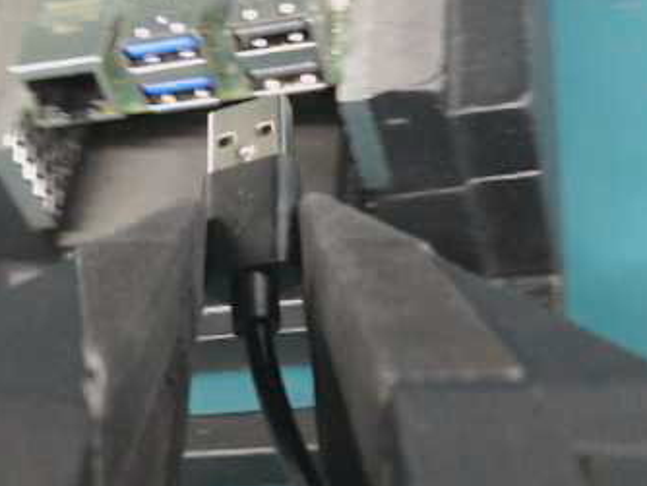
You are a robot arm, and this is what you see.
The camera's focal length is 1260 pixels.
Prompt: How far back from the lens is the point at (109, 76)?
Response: 205 mm

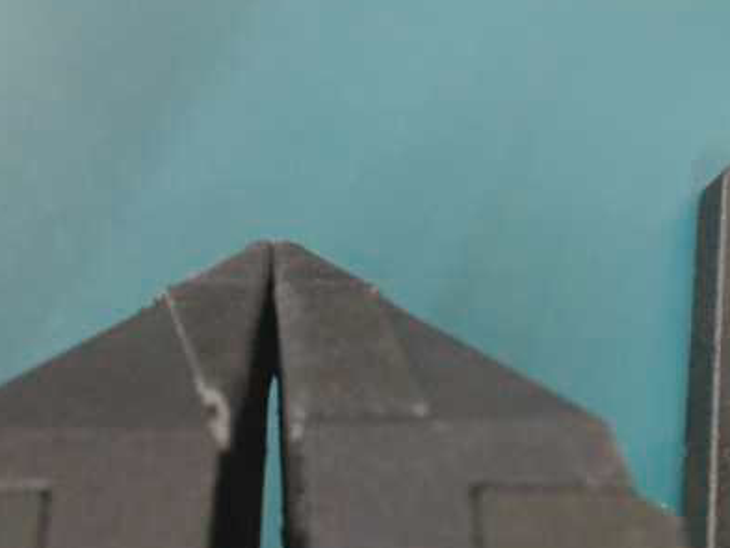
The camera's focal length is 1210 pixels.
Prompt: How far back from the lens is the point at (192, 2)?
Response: 239 mm

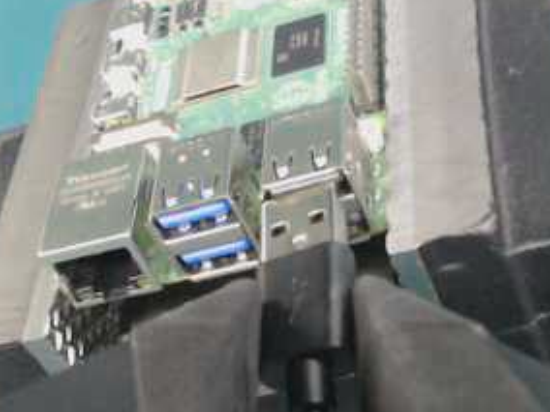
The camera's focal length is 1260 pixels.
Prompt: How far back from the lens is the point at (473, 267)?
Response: 188 mm

